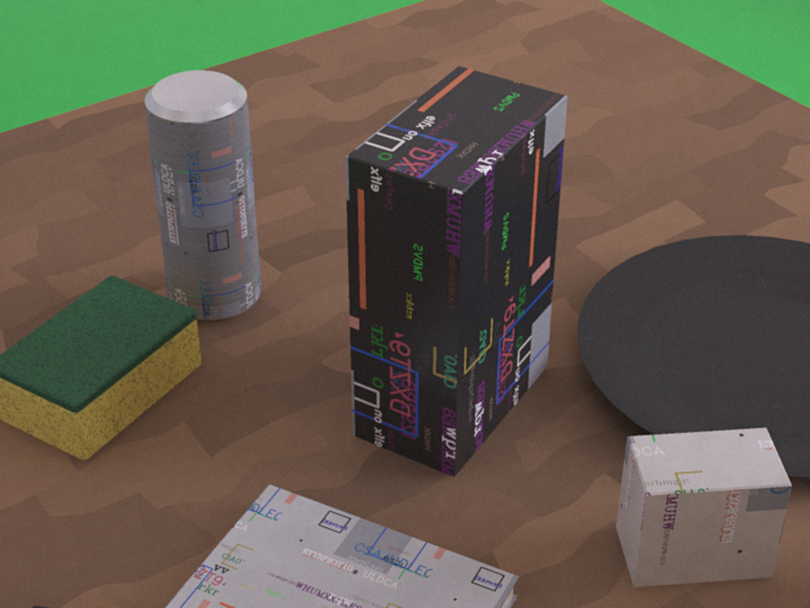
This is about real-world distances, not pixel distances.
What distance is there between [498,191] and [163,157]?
200 mm

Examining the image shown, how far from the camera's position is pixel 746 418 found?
74.8 cm

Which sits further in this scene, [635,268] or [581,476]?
[635,268]

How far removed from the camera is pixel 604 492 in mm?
710

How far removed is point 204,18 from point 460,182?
2399 millimetres

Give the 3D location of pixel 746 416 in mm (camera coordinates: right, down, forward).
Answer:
(176, 58, 749)

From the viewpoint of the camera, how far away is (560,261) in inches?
34.19

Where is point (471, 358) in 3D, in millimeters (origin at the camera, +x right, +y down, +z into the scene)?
(31, 26, 687)

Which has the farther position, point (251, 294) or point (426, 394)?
point (251, 294)

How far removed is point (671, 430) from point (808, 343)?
4.78 inches

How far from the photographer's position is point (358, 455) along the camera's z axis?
731 mm

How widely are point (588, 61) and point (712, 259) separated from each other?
0.278 m

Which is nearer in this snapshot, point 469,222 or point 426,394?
point 469,222

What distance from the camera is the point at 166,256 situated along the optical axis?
2.638ft

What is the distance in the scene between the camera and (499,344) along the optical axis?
71.4 centimetres

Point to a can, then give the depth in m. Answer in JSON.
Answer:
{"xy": [205, 192], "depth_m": 0.765}

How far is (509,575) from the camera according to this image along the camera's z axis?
2.128ft

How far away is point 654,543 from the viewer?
644 millimetres

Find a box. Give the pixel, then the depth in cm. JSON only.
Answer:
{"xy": [702, 507], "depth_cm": 63.3}
